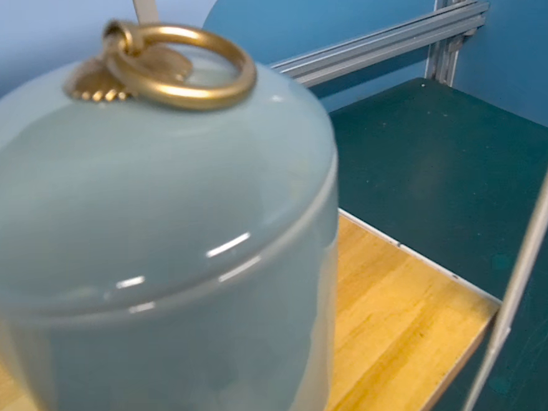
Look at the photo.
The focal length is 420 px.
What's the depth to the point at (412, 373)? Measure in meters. I'd estimate 0.12 m.
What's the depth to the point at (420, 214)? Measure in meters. I'd estimate 0.41 m.
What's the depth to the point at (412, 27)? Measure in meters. I'd estimate 0.54 m.
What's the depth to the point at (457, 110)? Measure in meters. I'd estimate 0.55 m.
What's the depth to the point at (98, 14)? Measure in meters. I'd estimate 0.40 m.
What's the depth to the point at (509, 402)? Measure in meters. I'd estimate 0.27 m.
